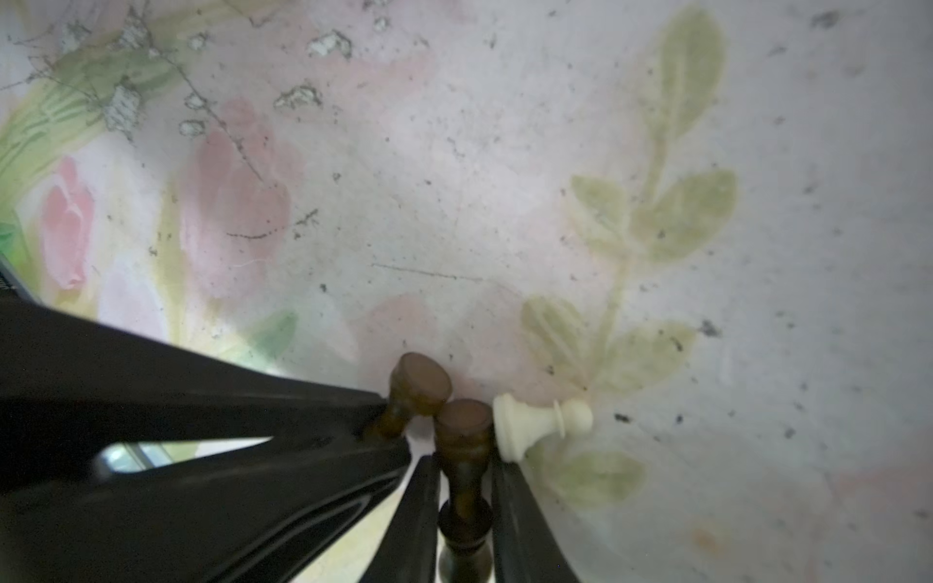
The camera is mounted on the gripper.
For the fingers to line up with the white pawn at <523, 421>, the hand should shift 1.6 centimeters to the right.
